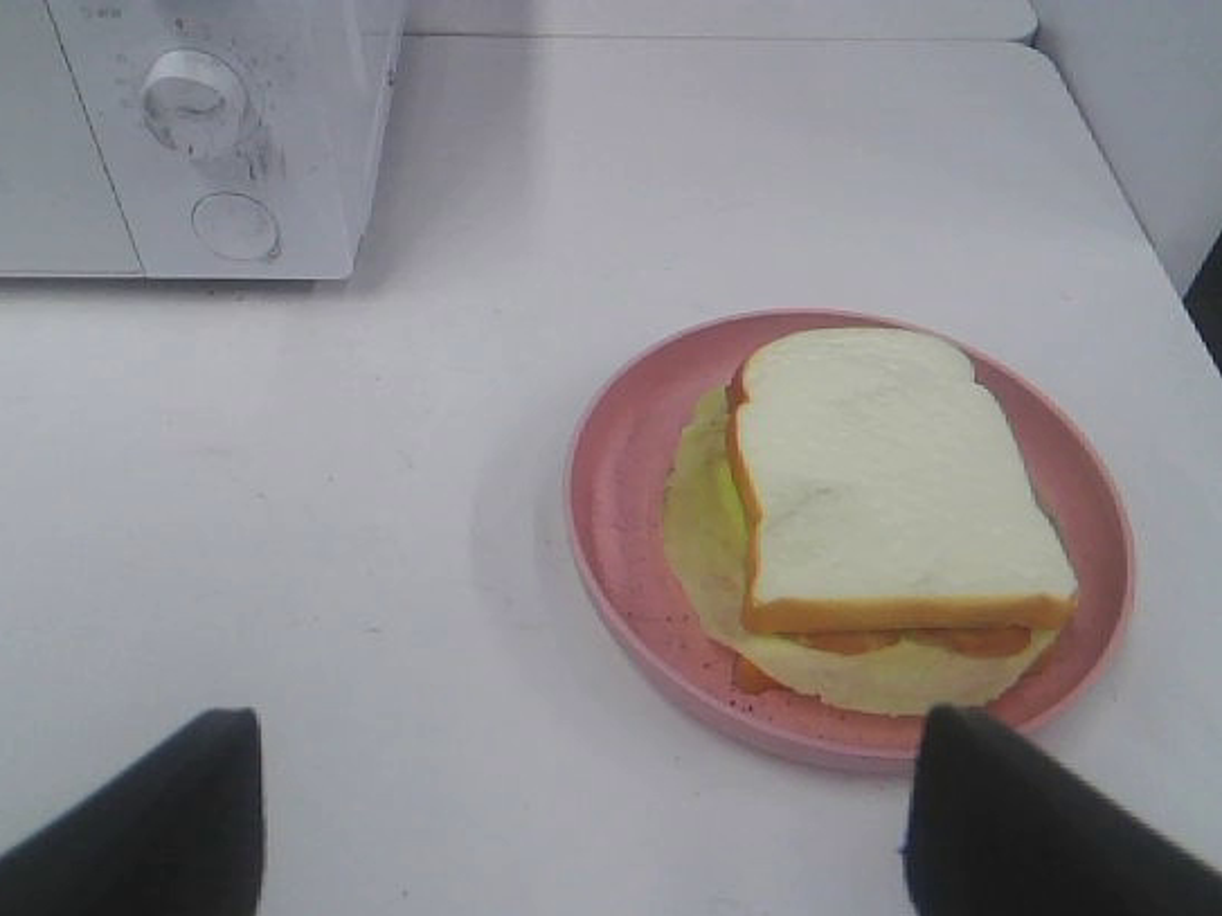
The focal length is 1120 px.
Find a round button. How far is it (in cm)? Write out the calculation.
Position in the image: (235, 223)
Edges: (194, 227), (275, 227)
Span in pixels = 275 − 194 = 81 px
Actual span ≈ 3.5 cm
Distance = focal length × actual span ÷ span in pixels = 1120 × 3.5 ÷ 81 = 48.4 cm
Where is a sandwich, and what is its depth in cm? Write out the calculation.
Position in the image: (858, 539)
Edges: (695, 604), (1019, 459)
Span in pixels = √((1019 − 695)² + (604 − 459)²) = 355 px
Actual span ≈ 12.6 cm
Distance = focal length × actual span ÷ span in pixels = 1120 × 12.6 ÷ 355 = 39.8 cm
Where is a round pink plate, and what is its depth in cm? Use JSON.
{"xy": [629, 433], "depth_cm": 45.8}
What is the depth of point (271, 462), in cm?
46.3
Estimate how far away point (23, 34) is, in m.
0.420
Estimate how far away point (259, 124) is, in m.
0.450
